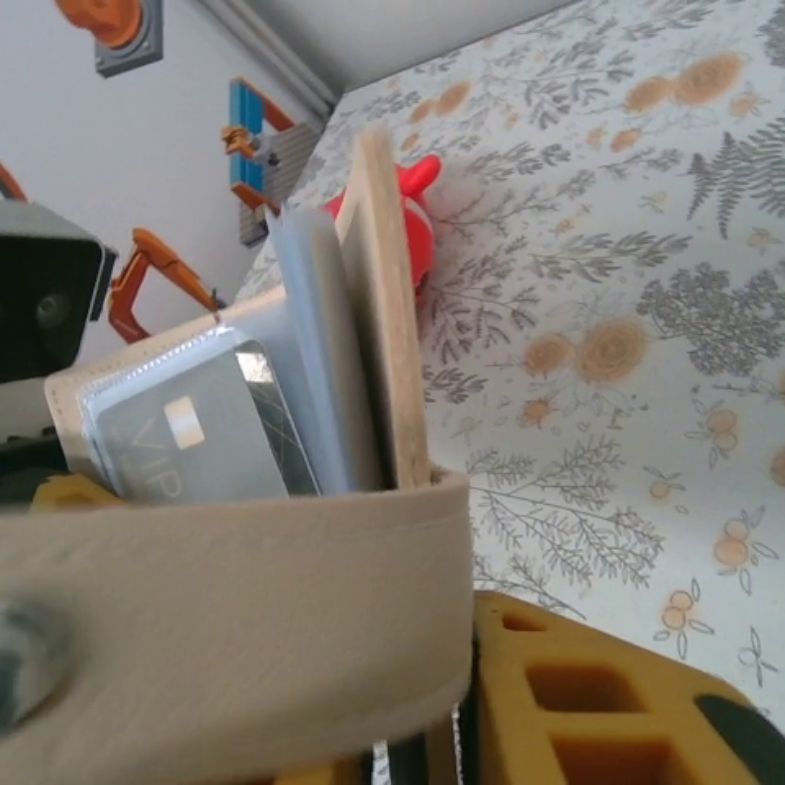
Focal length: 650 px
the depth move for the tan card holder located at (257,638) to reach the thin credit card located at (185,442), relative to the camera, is farther
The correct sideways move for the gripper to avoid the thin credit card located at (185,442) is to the right.
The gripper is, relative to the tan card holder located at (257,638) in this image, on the right.
